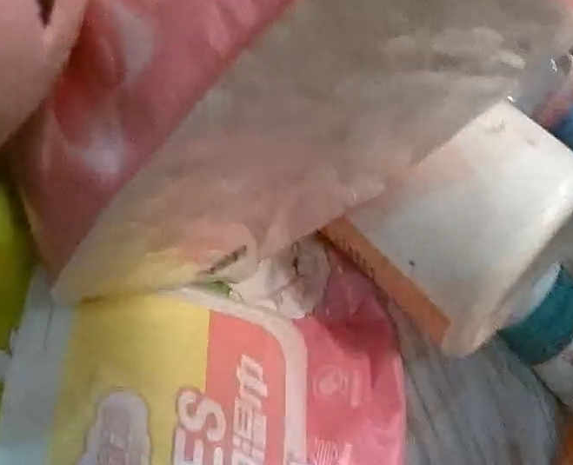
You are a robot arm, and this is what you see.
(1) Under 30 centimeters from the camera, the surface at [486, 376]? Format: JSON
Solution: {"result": true}
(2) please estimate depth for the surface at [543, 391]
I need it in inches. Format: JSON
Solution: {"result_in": 8.1}
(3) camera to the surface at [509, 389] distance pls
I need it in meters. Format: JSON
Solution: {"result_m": 0.198}
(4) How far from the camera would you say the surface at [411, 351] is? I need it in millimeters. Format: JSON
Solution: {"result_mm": 188}
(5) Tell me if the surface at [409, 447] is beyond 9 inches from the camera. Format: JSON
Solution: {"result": false}
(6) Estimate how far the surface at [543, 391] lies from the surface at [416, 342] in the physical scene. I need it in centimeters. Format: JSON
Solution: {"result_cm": 6.9}
